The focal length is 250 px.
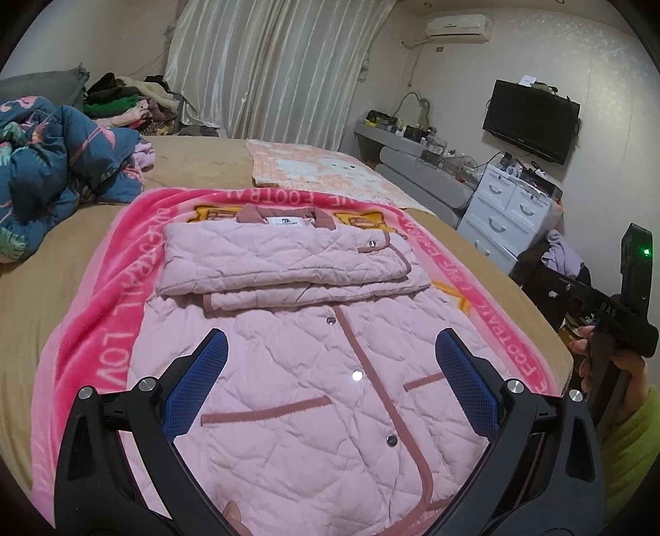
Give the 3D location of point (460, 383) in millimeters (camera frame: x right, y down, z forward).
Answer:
(51, 47, 81)

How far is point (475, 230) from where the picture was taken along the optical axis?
1521mm

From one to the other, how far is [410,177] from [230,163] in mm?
1563

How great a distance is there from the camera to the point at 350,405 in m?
0.259

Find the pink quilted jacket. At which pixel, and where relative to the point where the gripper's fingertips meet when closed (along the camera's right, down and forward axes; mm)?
(312, 370), offset (-20, 98, 161)

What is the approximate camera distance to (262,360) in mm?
287

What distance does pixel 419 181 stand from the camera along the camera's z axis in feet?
6.384

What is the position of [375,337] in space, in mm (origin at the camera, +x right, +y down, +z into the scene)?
(70, 113, 368)

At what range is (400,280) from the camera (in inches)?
18.69

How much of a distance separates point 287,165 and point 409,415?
113.2cm

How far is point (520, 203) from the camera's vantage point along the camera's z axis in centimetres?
120.1

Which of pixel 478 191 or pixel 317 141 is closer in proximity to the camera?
pixel 478 191

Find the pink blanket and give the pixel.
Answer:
(103, 322)

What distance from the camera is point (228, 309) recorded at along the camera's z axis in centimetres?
33.6

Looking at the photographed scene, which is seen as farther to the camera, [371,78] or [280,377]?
[371,78]

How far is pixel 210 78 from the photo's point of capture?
1.881 m

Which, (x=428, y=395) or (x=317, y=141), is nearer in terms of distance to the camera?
(x=428, y=395)

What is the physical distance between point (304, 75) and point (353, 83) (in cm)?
58.0

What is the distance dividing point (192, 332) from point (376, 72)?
129.30 inches
